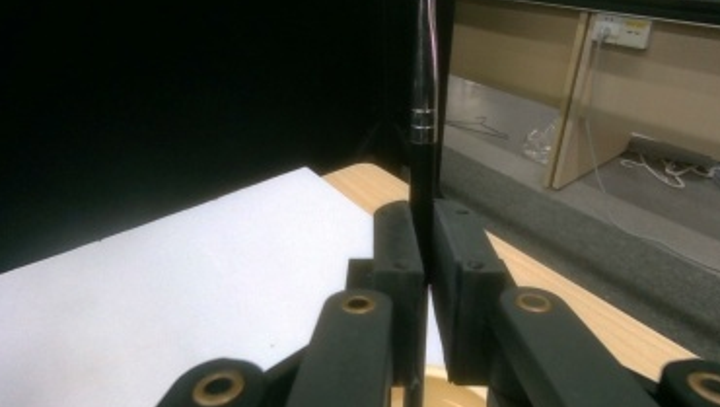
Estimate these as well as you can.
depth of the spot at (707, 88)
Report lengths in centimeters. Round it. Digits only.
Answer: 114
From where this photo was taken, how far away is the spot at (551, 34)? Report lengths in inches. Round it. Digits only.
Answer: 56
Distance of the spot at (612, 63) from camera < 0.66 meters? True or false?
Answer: False
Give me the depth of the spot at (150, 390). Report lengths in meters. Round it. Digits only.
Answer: 0.30
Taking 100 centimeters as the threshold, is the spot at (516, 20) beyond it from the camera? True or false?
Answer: True
